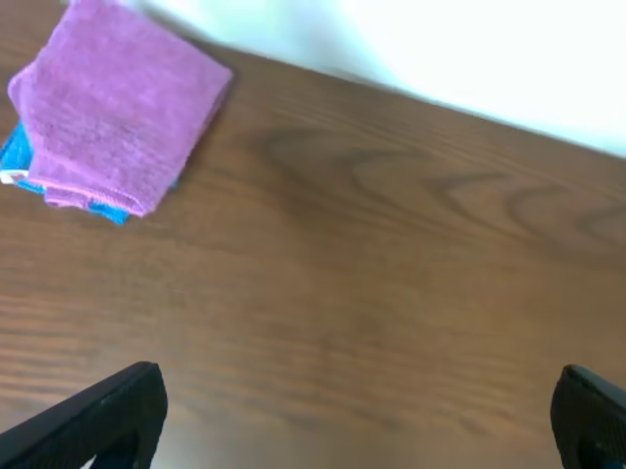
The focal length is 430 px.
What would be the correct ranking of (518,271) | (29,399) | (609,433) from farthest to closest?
(518,271), (29,399), (609,433)

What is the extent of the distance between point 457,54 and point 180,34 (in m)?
0.289

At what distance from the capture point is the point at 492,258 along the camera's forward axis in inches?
17.85

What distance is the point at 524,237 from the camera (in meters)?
0.469

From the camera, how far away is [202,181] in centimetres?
40.8

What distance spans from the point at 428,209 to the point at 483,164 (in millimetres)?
96

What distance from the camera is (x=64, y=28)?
33.8cm

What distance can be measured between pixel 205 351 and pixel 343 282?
0.139 m

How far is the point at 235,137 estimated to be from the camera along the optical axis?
425 millimetres

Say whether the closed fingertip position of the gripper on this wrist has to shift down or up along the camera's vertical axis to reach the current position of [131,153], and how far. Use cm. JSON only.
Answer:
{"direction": "up", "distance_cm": 9.6}

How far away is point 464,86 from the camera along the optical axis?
47.4 centimetres

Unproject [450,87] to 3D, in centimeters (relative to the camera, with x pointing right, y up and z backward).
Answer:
(16.1, 17.1, -48.0)

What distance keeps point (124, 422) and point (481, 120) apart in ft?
1.662

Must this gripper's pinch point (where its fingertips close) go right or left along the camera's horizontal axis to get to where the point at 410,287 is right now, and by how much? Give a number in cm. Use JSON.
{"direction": "right", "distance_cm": 9.1}

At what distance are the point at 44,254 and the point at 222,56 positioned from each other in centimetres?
24.7

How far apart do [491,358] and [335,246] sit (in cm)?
20.1

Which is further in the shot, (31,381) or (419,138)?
(419,138)

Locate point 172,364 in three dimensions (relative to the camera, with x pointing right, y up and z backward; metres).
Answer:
(-0.116, -0.109, -0.367)

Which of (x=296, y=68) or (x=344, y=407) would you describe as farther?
(x=296, y=68)

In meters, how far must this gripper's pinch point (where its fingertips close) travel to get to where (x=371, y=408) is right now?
0.325

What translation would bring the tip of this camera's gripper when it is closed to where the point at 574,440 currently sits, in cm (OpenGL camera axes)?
(4.4, -0.8, 1.4)

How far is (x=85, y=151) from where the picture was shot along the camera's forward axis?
326 millimetres

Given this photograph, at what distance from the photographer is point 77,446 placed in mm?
72

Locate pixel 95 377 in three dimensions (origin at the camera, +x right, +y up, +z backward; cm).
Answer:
(-17.2, -11.4, -35.4)

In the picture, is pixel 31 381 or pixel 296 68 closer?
pixel 31 381

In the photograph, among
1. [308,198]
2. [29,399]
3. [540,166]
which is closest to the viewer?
[29,399]

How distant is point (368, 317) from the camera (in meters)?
0.410
